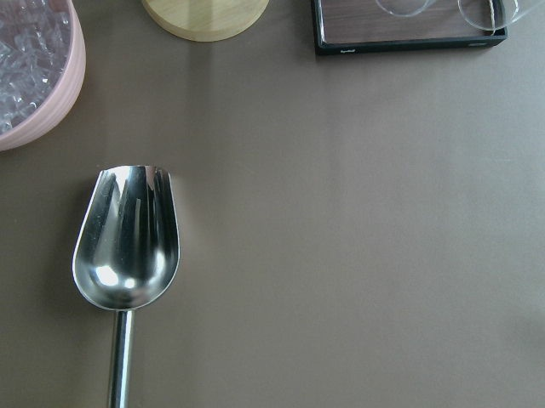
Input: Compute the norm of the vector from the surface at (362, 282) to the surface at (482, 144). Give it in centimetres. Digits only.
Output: 20.5
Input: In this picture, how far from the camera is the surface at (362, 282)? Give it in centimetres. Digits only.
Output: 41.5
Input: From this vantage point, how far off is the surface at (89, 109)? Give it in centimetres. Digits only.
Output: 42.2
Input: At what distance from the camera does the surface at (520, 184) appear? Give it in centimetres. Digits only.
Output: 43.4
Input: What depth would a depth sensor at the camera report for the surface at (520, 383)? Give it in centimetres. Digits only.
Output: 41.1
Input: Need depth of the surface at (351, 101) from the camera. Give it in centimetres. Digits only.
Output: 43.6
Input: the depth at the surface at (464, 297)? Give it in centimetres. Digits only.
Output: 41.8
